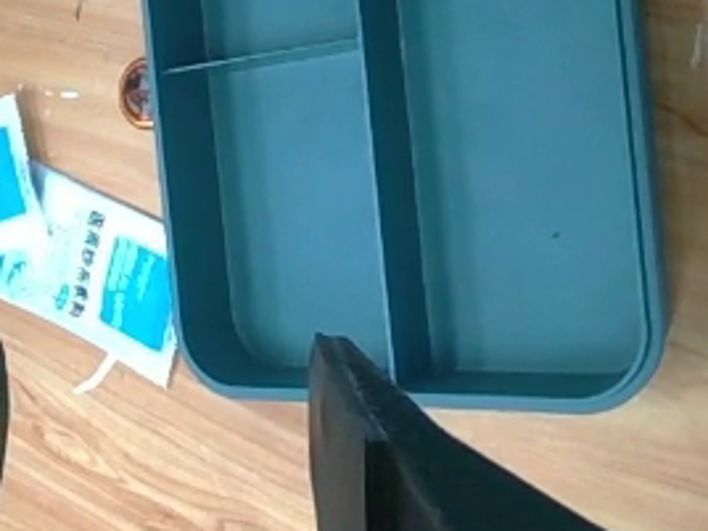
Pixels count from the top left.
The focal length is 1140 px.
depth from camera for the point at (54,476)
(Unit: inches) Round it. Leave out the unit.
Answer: 18
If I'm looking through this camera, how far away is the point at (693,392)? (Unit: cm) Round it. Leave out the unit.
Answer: 33
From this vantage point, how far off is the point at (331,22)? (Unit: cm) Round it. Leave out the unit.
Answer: 36
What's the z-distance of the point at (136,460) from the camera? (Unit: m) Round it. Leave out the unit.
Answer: 0.43
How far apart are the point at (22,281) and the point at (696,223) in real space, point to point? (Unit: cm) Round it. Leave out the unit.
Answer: 26
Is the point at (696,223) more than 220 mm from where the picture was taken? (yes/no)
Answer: yes
